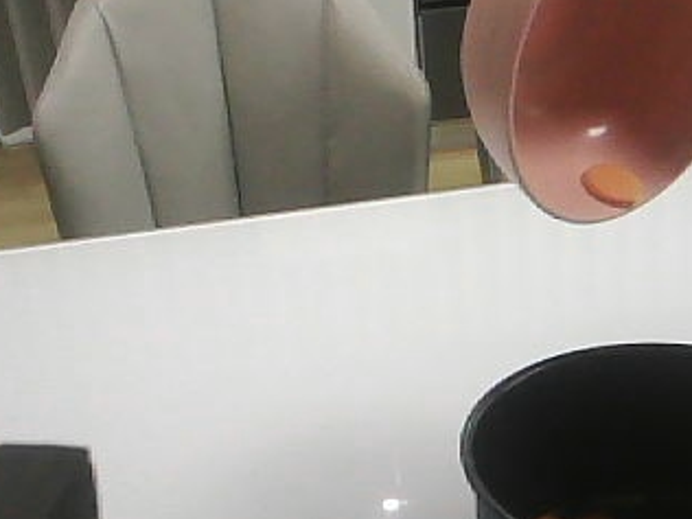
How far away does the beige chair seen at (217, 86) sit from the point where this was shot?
144.0cm
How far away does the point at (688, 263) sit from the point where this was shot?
79.6cm
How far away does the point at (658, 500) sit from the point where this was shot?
51.9cm
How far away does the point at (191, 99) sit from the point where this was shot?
142.5cm
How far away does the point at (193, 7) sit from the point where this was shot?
142.7cm
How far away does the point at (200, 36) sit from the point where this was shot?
142.8cm
